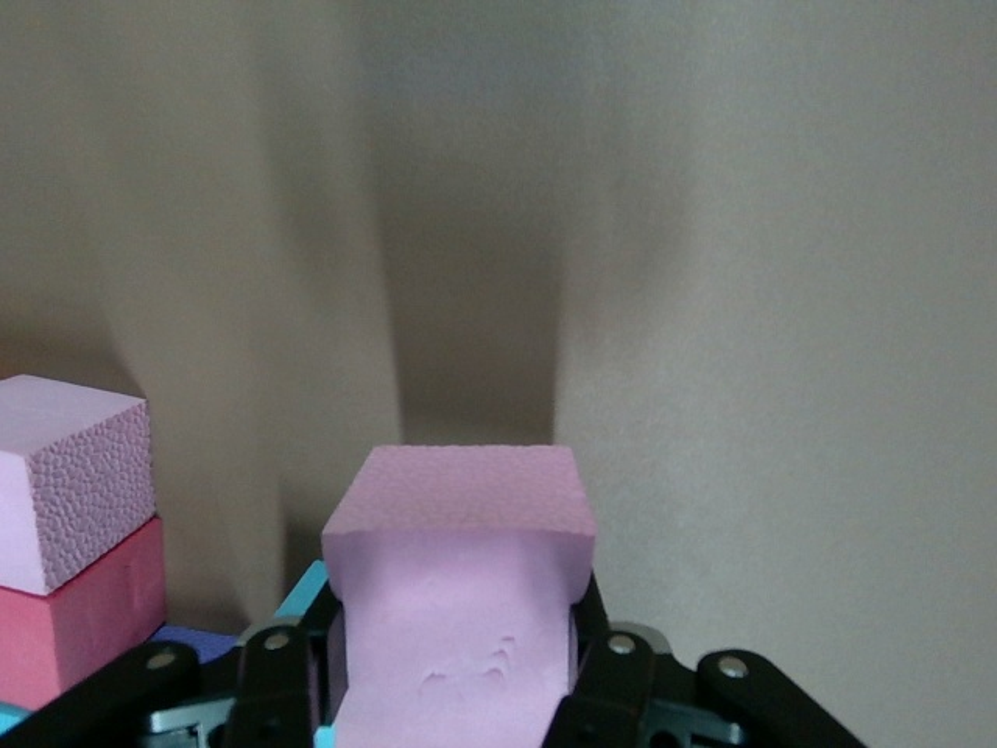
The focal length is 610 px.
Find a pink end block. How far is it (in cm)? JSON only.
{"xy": [458, 549], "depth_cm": 13.4}
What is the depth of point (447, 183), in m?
0.213
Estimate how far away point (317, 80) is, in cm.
21.0
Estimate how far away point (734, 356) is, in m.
0.215
